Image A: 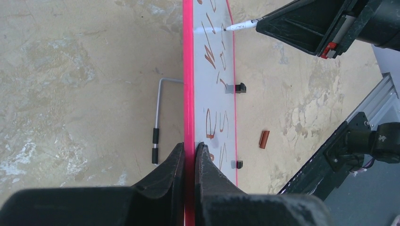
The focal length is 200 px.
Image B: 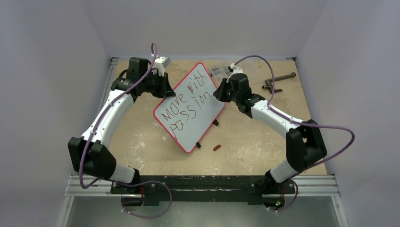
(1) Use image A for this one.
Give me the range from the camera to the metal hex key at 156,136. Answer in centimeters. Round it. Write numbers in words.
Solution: Thirty-five centimetres.
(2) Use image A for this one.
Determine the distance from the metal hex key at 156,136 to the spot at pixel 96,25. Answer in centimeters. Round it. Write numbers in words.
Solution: Twenty centimetres.
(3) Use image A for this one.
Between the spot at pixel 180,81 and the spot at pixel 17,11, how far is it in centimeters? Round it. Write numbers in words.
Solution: Twenty-five centimetres.
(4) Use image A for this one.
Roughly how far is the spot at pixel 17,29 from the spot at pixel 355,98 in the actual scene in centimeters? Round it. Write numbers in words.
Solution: Seventy-eight centimetres.
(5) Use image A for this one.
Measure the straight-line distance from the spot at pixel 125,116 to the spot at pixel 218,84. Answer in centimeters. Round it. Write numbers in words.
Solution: Nineteen centimetres.
